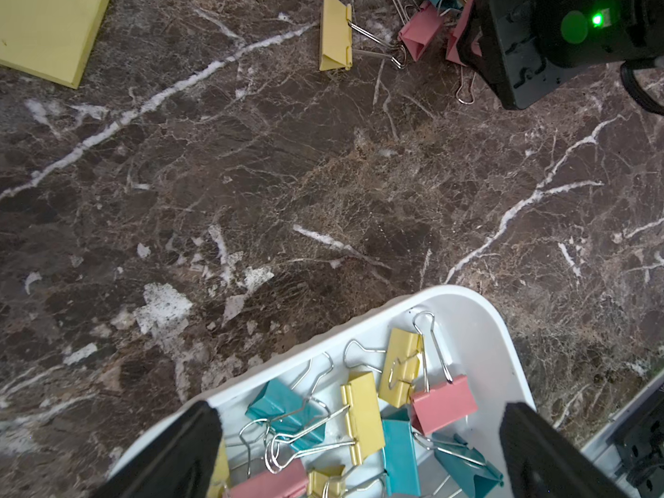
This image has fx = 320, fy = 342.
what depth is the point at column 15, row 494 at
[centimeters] 20.6
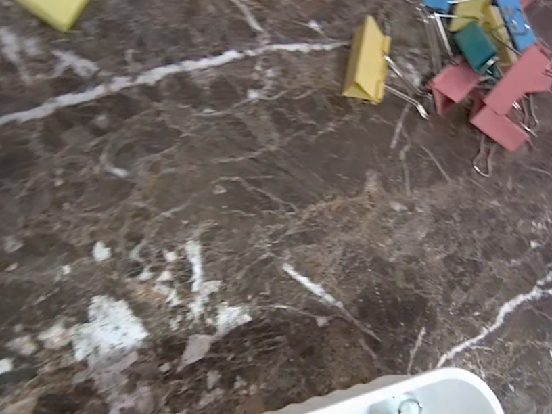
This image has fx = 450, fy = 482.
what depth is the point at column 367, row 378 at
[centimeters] 29.0
